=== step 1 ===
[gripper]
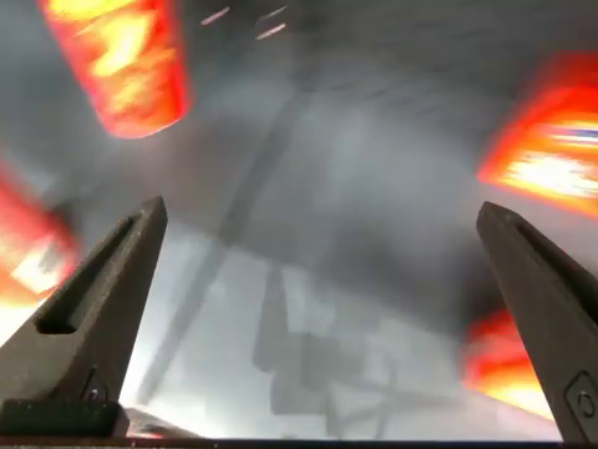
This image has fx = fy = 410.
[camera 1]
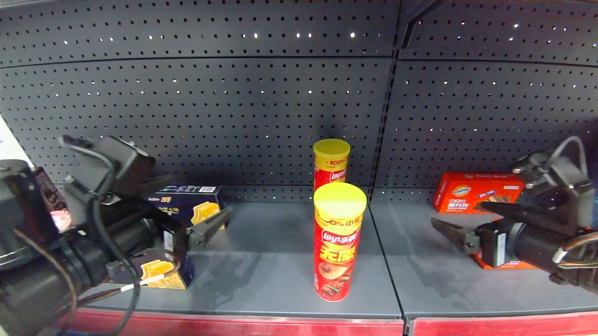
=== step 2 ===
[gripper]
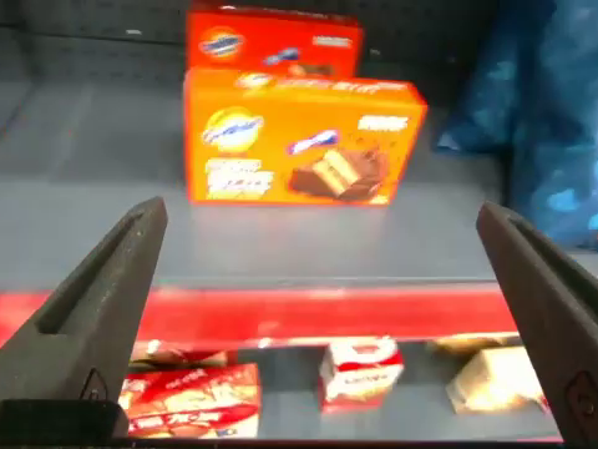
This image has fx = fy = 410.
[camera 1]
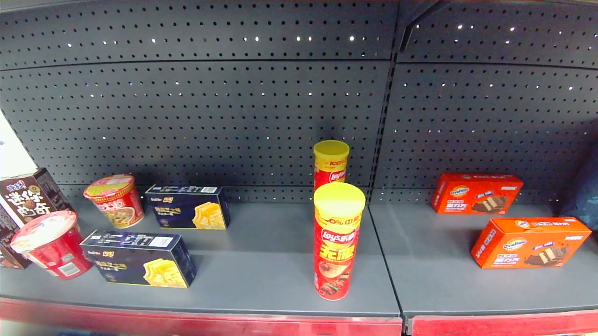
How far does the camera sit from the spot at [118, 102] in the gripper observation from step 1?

Around 12.6 inches

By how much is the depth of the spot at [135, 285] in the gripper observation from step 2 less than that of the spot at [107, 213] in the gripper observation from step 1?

8.4 inches

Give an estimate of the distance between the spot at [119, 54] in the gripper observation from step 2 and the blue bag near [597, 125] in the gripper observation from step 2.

Around 17.4 inches

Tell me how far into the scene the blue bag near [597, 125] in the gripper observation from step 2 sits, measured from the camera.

Around 12.2 inches

